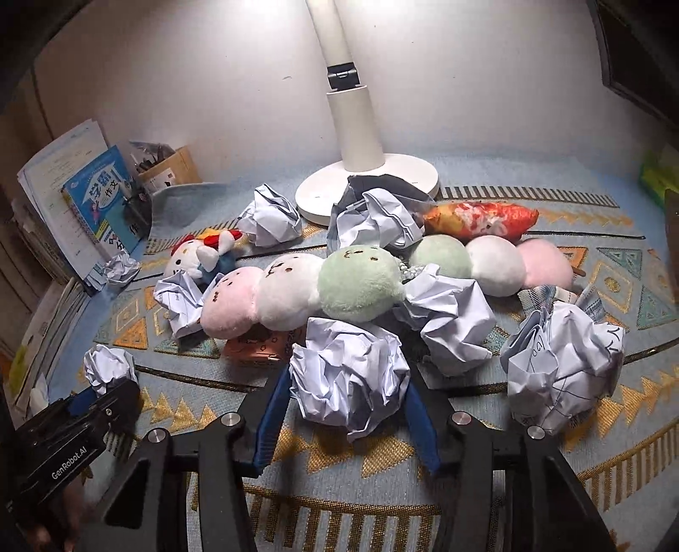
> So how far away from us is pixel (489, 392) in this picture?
0.113 m.
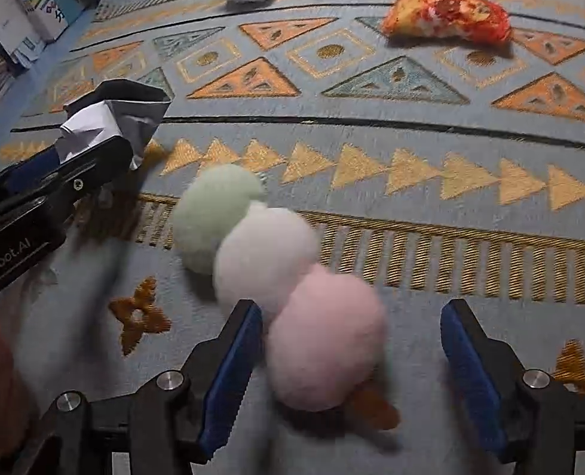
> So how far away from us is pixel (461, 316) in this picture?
0.099 m.
